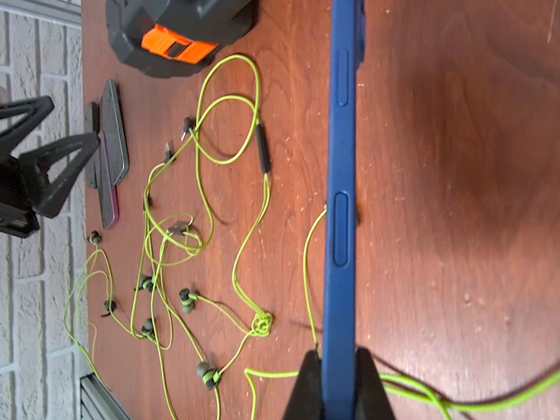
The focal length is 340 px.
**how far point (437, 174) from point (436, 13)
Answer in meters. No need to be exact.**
approx. 0.07 m

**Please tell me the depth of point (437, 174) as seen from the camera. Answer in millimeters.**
approx. 154 mm

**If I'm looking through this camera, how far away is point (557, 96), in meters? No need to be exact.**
approx. 0.11 m

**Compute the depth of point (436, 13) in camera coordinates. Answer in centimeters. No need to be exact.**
approx. 15 cm

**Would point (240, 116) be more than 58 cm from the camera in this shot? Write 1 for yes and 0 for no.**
0

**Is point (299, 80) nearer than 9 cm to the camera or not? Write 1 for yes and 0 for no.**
0

